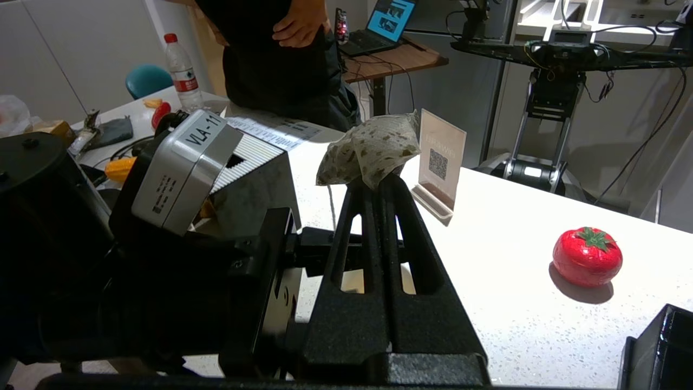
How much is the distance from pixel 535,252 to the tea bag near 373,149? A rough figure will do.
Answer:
approx. 0.50 m
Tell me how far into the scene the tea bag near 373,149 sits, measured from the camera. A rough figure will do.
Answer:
approx. 0.11 m
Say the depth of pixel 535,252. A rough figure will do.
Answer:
approx. 0.51 m
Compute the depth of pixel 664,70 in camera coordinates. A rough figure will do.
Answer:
approx. 1.18 m
